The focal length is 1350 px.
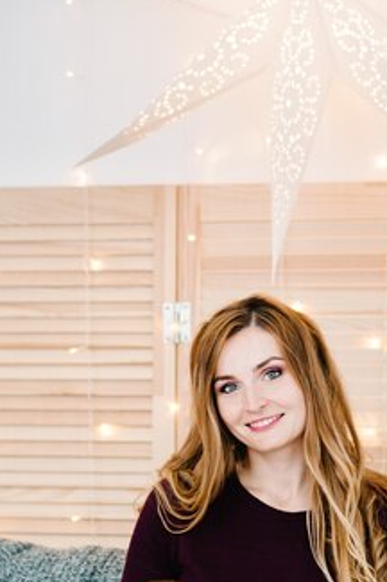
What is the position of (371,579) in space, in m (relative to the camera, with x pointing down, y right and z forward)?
(0.44, 0.27, 2.05)

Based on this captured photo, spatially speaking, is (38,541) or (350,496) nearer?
(350,496)

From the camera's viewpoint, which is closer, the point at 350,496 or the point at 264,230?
the point at 350,496

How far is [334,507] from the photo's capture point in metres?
2.12

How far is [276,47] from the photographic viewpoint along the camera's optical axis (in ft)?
11.3

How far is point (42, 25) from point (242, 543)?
6.41 feet

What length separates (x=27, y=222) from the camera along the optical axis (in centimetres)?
362

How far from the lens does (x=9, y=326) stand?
3611 millimetres

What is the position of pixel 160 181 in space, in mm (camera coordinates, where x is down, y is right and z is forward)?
(-286, -87, 3588)

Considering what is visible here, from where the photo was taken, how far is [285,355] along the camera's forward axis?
2.21 meters

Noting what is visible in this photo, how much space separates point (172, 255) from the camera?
139 inches

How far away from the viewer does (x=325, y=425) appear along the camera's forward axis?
221 cm

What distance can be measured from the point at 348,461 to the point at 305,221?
137 centimetres

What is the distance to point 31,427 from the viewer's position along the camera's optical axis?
141 inches

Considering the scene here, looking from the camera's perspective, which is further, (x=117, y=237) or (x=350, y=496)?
(x=117, y=237)

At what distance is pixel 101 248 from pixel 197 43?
0.59 meters

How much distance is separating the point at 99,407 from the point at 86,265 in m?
0.37

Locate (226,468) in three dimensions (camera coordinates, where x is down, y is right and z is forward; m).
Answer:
(0.30, 0.06, 2.26)

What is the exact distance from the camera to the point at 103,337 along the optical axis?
11.7 ft

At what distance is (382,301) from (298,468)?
126cm

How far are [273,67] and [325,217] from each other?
15.9 inches
